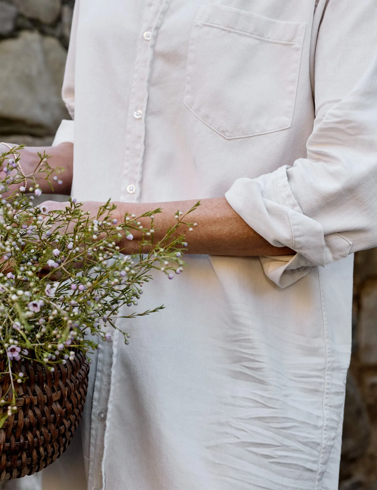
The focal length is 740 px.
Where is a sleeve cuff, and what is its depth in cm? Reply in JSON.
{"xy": [284, 226], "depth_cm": 78.7}
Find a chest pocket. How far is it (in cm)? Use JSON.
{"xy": [242, 71], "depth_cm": 87.4}
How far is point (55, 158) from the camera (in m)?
1.029
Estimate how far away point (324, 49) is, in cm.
84.1
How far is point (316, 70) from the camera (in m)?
0.849
